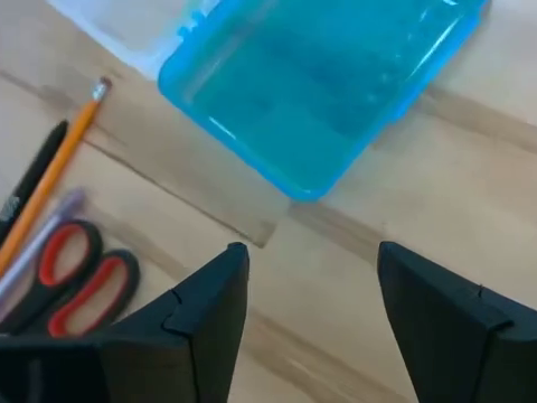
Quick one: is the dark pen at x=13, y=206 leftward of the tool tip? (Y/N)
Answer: Y
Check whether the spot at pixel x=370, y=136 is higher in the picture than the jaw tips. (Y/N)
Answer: Y
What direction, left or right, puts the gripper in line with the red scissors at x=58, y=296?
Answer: left
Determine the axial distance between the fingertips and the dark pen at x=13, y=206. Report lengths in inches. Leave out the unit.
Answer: 5.6
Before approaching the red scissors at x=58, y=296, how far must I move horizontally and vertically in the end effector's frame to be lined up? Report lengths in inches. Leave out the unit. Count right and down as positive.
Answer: -6.2, 3.2
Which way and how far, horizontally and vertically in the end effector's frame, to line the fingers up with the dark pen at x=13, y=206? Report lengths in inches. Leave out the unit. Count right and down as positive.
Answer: -8.1, 1.4
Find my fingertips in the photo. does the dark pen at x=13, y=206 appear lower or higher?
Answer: higher
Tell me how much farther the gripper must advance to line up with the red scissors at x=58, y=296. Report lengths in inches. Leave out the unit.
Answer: 3.8
